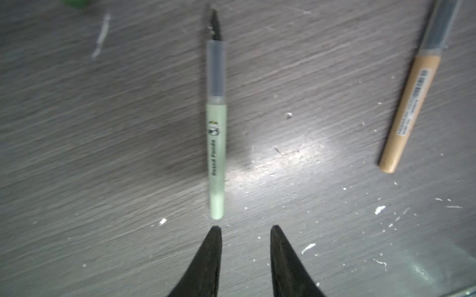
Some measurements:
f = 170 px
If a robot that mixes up left and right were told to grab the one on the right in this view, which of the tan pen near column 425, row 63 or the pale green pen near column 215, row 44 would it grab?
Answer:
the pale green pen
Which side of the pale green pen near column 215, row 44, left or right from the camera's view, can a gripper come in from sideways with no risk of bumping the tan pen near column 425, row 63?
Answer:
left
